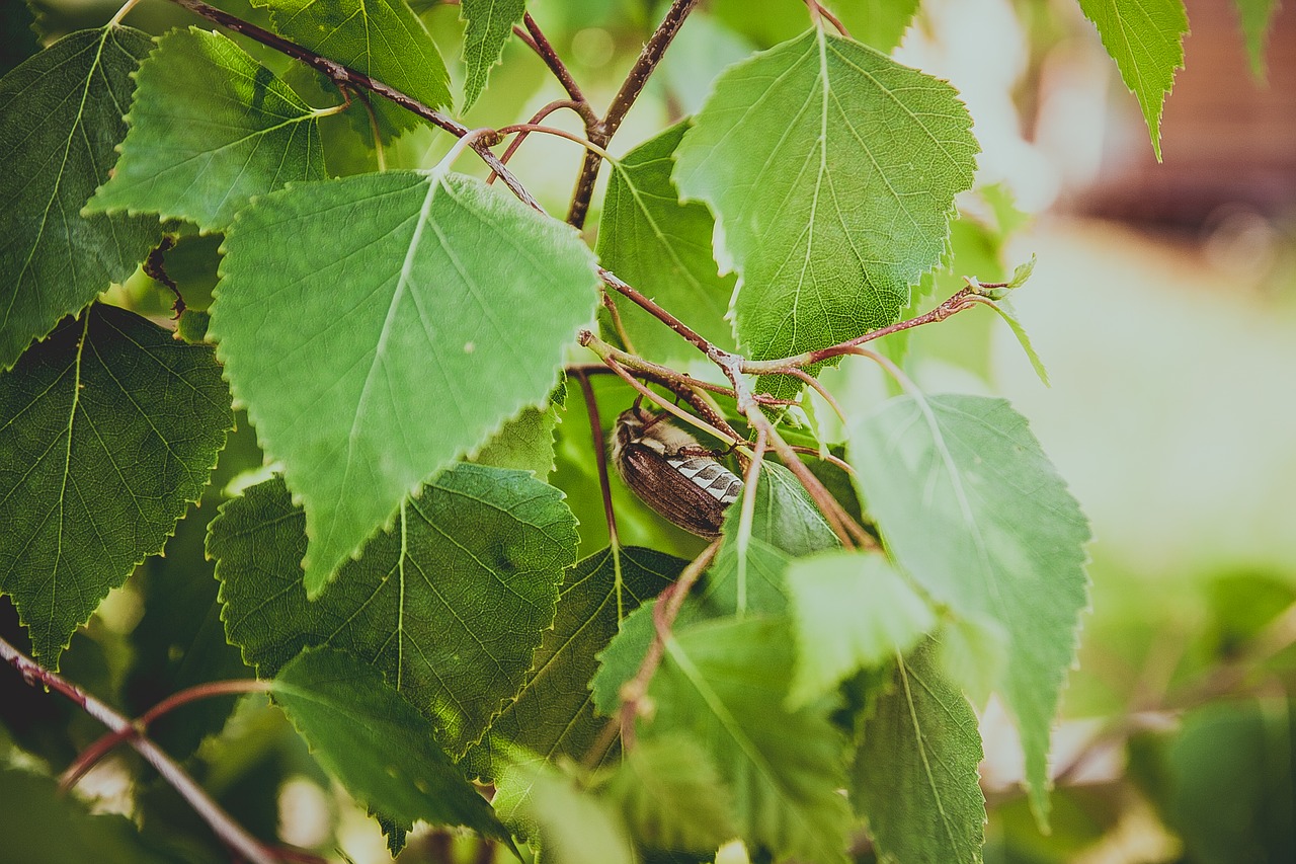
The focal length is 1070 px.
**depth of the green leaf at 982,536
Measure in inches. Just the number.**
5.1

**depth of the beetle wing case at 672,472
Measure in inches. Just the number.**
6.6

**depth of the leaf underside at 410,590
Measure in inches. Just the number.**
6.1

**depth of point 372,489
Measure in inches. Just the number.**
4.8

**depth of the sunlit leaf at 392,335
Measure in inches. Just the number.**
5.2

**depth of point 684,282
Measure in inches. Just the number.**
7.1

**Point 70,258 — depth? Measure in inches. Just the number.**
5.9

